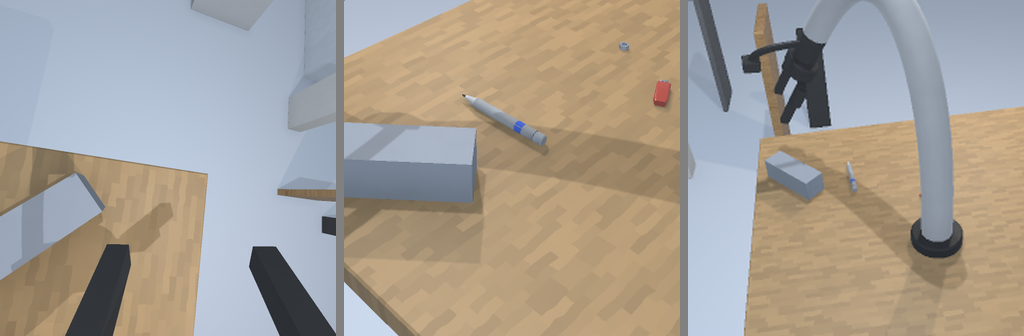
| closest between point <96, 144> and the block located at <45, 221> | block located at <45, 221> |
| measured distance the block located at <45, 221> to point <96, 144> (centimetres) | 99.0 |
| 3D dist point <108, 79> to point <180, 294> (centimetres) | 121.6 |
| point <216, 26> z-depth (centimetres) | 138.9 |
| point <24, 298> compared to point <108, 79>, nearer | point <24, 298> |
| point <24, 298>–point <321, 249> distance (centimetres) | 188.6 |
